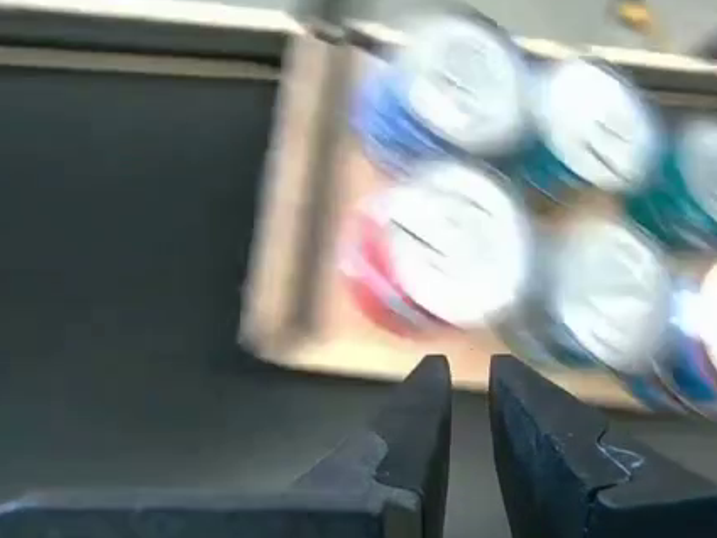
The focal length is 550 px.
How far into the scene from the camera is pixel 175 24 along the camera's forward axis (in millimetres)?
343

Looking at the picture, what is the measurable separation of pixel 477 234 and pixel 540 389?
0.18 meters

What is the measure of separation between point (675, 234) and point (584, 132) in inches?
4.16

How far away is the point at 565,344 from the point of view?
27.3cm

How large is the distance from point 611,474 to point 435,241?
20.0 centimetres

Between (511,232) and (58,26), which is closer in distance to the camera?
(511,232)

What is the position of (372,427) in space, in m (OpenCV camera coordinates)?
(0.002, 0.021, 0.073)

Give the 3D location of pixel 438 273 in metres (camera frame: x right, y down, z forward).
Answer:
(0.038, 0.002, 0.252)

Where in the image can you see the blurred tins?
[457, 249]

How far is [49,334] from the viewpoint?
0.980 feet

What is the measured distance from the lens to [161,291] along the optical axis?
0.32 m

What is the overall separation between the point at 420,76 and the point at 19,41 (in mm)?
226

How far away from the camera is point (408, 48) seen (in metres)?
0.28

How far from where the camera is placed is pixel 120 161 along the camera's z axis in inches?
12.95

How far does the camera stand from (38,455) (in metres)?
0.28

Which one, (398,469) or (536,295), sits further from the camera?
(536,295)

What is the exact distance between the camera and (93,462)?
11.43 inches

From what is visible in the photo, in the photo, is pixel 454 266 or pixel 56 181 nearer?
pixel 454 266
